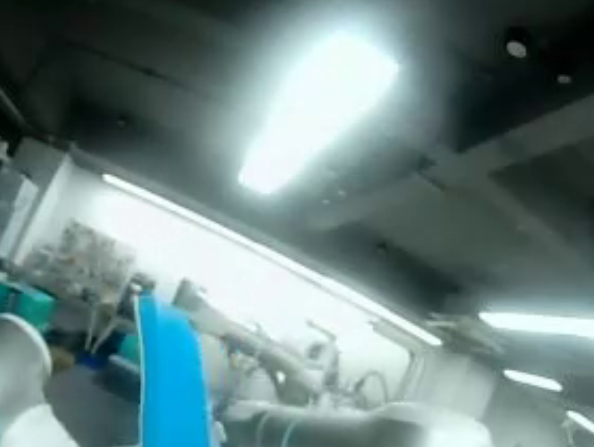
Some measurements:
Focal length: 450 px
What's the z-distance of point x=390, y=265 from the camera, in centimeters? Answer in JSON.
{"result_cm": 597.7}
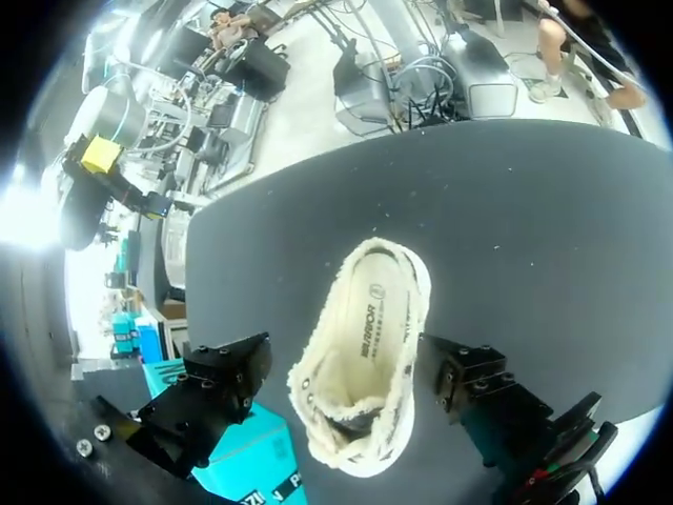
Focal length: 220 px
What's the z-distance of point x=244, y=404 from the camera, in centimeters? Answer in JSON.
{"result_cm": 6.8}
